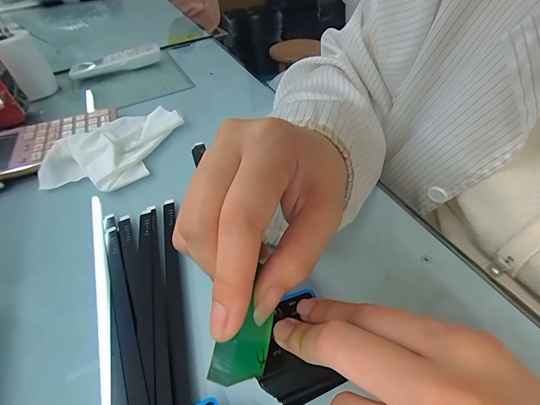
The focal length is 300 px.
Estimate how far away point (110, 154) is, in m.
0.342
